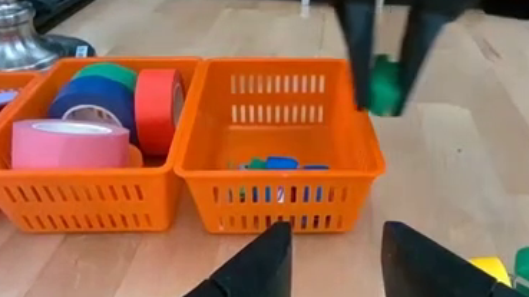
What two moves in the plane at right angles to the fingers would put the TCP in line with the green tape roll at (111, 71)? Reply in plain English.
For a straight-on approach to the green tape roll at (111, 71), shift the end effector 14.4 cm left and 0.2 cm up.

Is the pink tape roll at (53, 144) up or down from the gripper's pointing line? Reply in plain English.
To aim directly at the pink tape roll at (53, 144), the end effector must shift, in its own frame, down.

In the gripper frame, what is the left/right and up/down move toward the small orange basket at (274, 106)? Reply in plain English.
To center the small orange basket at (274, 106) on the tool axis, the gripper moves 2.6 cm left and 3.4 cm down.

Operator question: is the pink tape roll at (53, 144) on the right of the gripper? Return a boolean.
False

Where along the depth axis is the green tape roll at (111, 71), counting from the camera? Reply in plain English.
By my estimate, the green tape roll at (111, 71) is 34.0 cm from the camera.

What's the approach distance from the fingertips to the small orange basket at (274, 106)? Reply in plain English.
The approach-axis offset between the TCP and the small orange basket at (274, 106) is 28.5 cm.

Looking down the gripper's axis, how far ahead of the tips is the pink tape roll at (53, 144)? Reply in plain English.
The forward offset of the pink tape roll at (53, 144) from the gripper's fingertips along the gripper's pointing direction is 15.2 cm.

